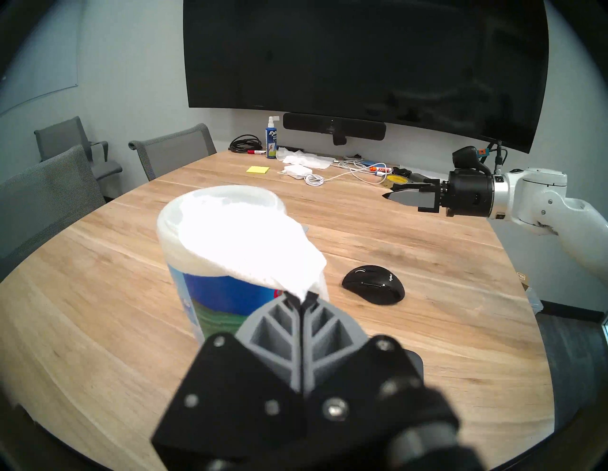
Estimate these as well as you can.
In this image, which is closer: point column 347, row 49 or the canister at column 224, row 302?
the canister at column 224, row 302
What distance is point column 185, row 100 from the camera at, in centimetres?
130.9 centimetres
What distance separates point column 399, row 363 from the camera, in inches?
2.6 inches
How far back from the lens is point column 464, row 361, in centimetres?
29.2 centimetres
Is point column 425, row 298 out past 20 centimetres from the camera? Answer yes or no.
yes
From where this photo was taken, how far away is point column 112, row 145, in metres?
1.698 metres
